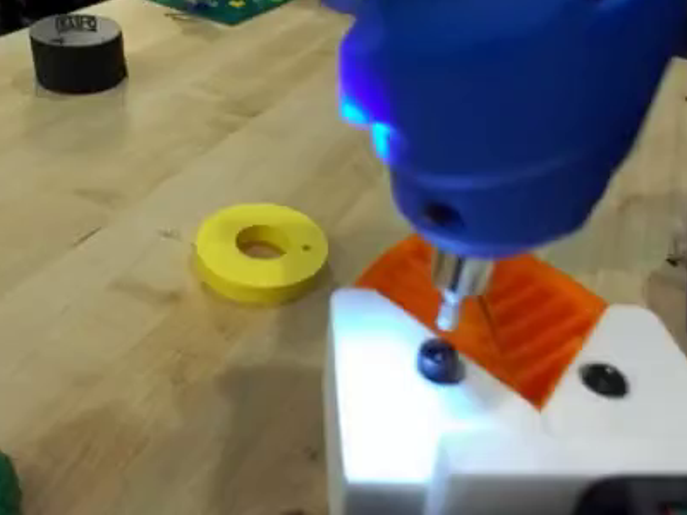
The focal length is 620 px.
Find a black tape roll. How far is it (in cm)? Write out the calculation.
Position in the image: (76, 42)
Opposite edges: (35, 59), (123, 47)
Apparent size = √((123 - 35)² + (59 - 47)²) = 89 px
Actual size ≈ 8.1 cm
Depth = focal length × actual size / apparent size = 620 × 8.1 / 89 = 56.4 cm
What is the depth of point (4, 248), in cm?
41.5
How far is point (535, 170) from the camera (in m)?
0.11
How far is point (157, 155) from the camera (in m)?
0.53
